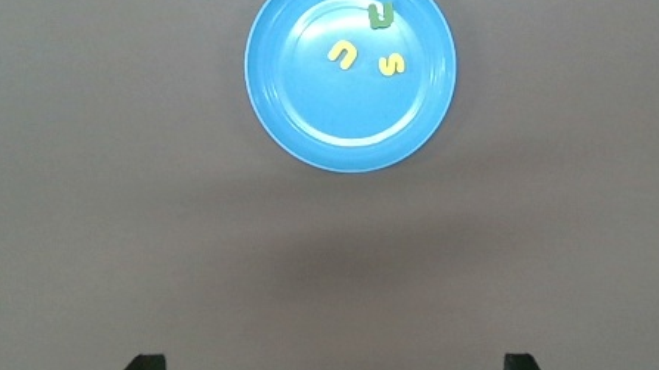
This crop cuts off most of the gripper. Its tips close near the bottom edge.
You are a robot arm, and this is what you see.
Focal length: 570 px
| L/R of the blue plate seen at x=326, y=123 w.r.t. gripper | Left |
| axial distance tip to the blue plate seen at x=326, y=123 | 15.7 in |
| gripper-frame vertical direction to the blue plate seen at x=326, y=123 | Up |
